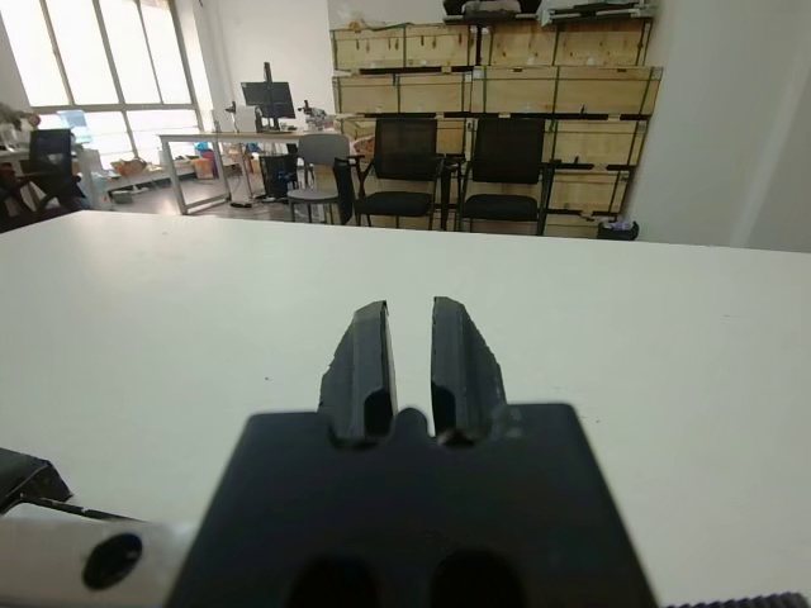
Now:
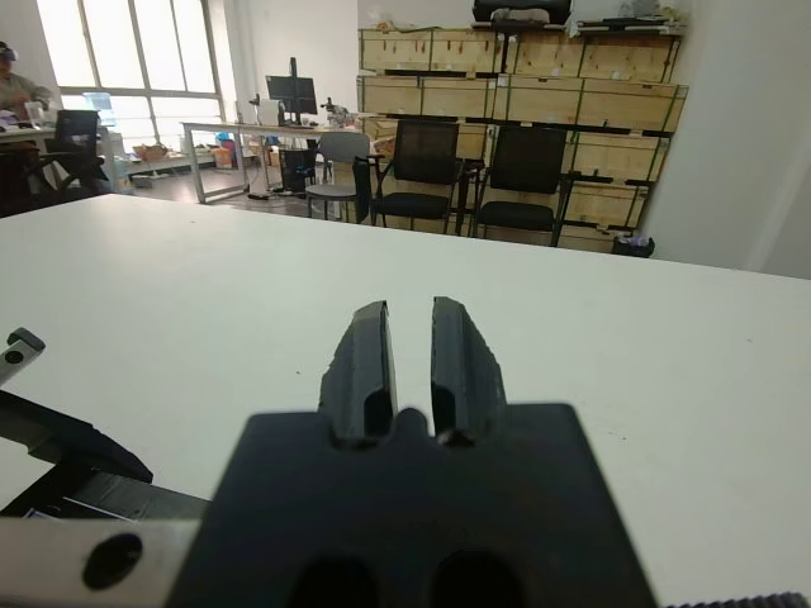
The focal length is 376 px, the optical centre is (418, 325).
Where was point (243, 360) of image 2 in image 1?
[219, 370]
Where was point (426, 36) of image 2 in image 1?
[398, 32]
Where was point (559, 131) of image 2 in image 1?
[537, 120]
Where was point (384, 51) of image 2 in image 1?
[357, 50]
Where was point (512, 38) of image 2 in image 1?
[485, 30]
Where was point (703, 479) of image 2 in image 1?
[690, 459]
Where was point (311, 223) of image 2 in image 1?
[295, 227]
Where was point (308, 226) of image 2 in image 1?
[292, 230]
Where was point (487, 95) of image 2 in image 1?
[463, 89]
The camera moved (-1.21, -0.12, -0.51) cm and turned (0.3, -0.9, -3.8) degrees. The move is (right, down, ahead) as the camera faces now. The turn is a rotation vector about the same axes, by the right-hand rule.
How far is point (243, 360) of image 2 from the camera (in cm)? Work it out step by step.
Match in image 1: (219, 370)
Lens distortion: small
Corrected for the turn = (219, 370) rotated by (-0.3, 0.9, 3.8) degrees = (224, 359)
Disparity in x = 224 - 243 = -19 px
Pixels from centre = 224 - 418 = -194 px
Depth = (focal length * move right - pixels from centre * move ahead) / disparity = (376 * (-1.21) - (-194) * (-0.51)) / (-19) = (-454.96 - 98.94) / (-19) = -553.9 / (-19) = 29.2 cm
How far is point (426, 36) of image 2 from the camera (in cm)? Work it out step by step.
Match in image 1: (398, 32)
Lens distortion: small
Corrected for the turn = (398, 32) rotated by (-0.3, 0.9, 3.8) degrees = (423, 35)
Disparity in x = 423 - 426 = -3 px, too small to triangulate
Depth by eye: about 258.3 cm
